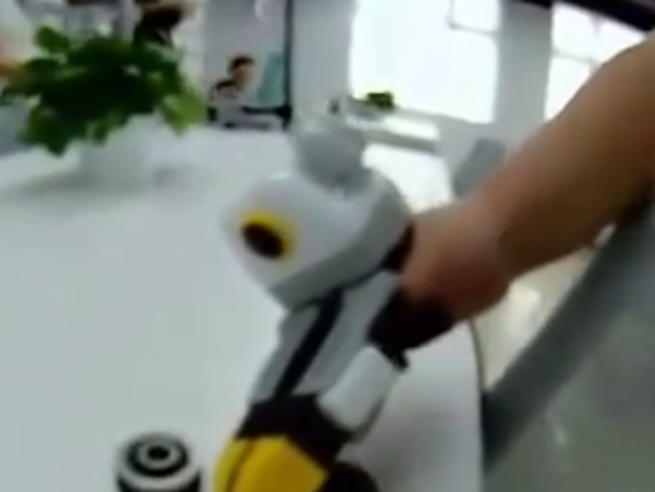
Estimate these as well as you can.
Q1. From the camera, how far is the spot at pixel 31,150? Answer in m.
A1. 1.280

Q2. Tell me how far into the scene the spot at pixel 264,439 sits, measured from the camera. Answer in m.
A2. 0.187

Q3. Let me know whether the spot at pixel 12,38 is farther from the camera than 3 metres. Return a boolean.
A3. False

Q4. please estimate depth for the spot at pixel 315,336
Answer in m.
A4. 0.241

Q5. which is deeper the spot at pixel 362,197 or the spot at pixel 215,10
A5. spot at pixel 215,10

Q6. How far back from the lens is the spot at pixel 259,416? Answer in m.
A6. 0.209

